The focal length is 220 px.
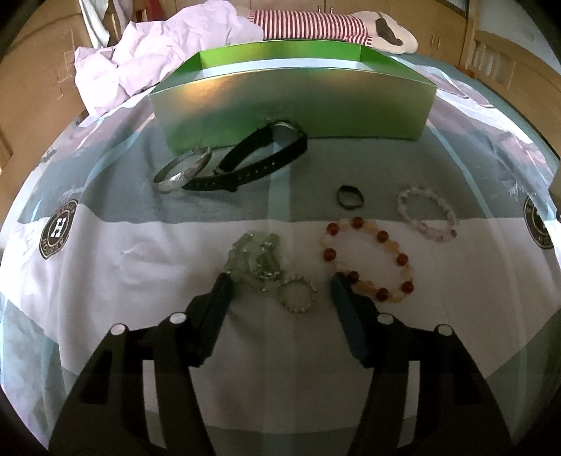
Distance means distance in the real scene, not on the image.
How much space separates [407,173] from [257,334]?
0.575 feet

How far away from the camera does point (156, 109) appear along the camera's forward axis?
0.478 feet

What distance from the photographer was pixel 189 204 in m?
0.153

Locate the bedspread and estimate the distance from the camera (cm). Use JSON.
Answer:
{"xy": [140, 267], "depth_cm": 12.4}

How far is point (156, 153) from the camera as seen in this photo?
0.644 ft

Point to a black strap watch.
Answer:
(259, 158)

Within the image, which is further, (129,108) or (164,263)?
(129,108)

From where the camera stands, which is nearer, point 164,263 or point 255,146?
point 164,263

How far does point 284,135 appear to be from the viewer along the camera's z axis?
17.4cm

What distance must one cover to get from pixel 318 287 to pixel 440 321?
0.083m

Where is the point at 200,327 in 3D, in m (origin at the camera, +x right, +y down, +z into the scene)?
(-0.029, 0.038, 0.068)

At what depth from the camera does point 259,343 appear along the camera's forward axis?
99 millimetres

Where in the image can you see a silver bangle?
[184,170]

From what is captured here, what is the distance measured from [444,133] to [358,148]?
0.162 meters

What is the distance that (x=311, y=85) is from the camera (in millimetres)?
148

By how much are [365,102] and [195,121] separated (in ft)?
0.501

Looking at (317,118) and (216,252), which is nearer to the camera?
(216,252)

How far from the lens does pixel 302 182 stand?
16.2 centimetres

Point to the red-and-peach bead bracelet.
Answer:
(368, 261)

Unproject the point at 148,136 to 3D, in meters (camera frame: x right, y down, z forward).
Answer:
(-0.170, -0.111, 0.222)

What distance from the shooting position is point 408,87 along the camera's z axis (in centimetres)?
14.5

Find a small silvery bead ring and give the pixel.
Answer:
(298,294)
